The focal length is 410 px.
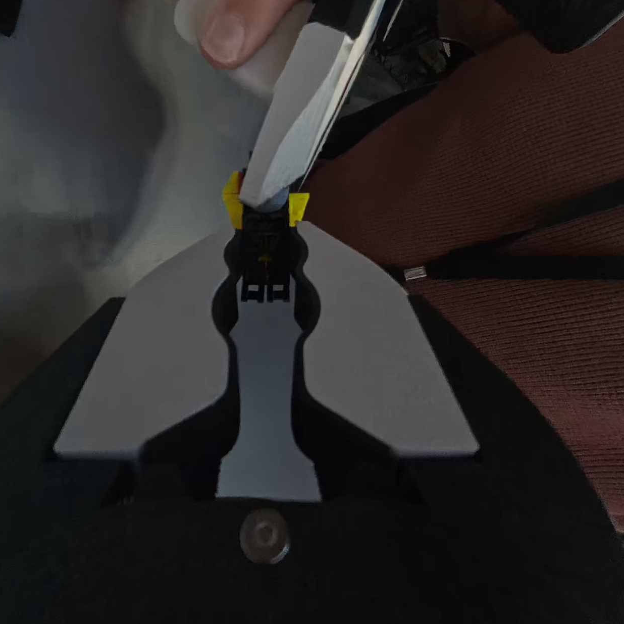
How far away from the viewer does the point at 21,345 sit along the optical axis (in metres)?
0.119

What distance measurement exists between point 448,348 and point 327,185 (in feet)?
1.041

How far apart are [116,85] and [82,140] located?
0.036m

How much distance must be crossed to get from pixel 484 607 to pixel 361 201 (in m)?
0.320

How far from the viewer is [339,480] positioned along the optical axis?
0.079 metres

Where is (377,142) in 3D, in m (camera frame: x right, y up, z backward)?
(0.058, 0.159, -0.362)

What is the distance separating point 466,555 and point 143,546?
0.038m

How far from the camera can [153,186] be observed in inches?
6.63

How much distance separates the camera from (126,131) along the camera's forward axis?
0.522 feet

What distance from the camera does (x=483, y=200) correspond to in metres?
0.288

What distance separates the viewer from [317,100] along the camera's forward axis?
11.3 cm

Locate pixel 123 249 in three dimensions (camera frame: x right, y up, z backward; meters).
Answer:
(-0.075, 0.026, -0.152)

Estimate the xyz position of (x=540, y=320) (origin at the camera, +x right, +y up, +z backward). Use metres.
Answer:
(0.139, -0.001, -0.273)

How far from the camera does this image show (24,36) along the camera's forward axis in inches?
4.96

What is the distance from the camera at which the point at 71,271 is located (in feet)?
0.439

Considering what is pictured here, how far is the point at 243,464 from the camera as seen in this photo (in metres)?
0.193

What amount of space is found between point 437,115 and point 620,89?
11.4 cm

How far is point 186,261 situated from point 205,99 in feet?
0.485
